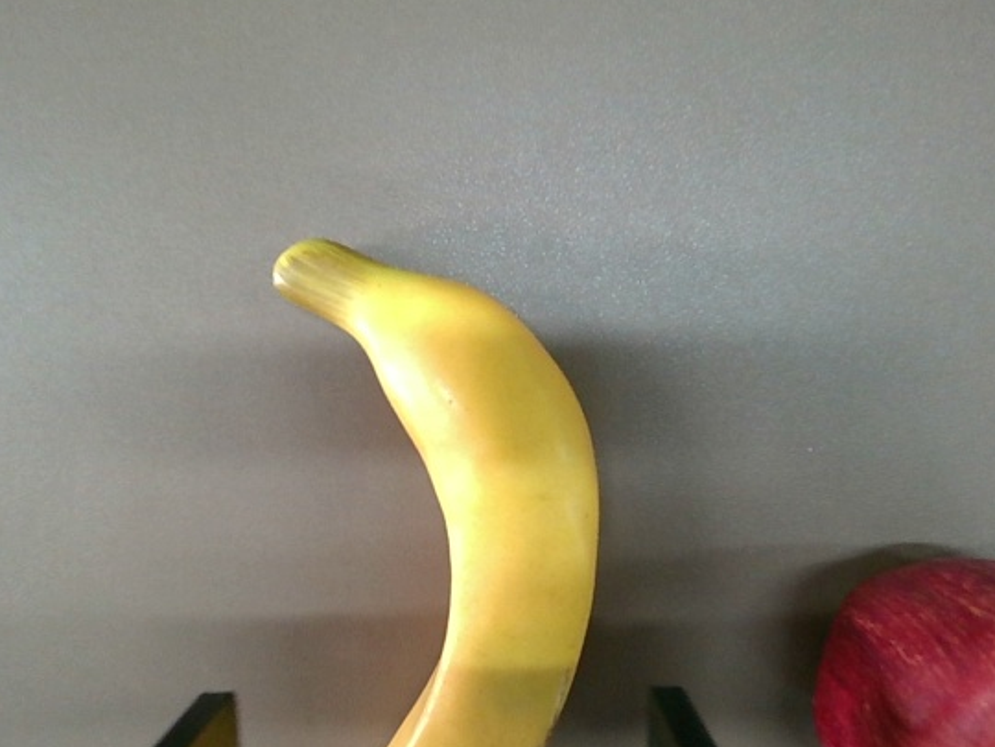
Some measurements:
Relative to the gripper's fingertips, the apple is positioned 0.097 meters right, 0.021 meters up and 0.028 meters back.
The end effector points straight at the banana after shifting 0.009 meters right and 0.070 meters up.
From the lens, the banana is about 0.153 meters away.
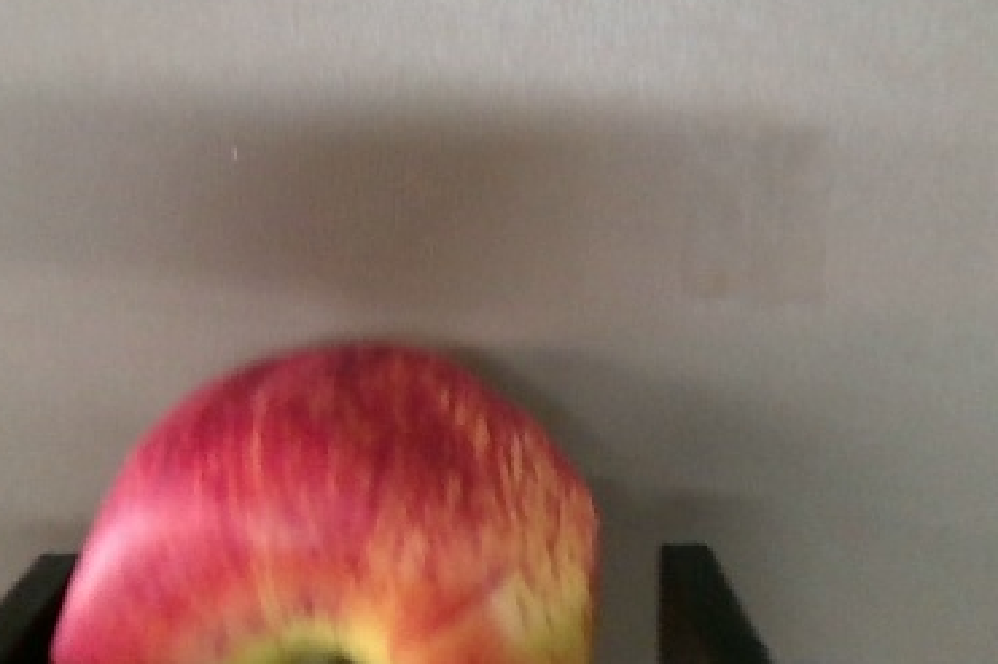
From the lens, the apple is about 0.113 meters away.
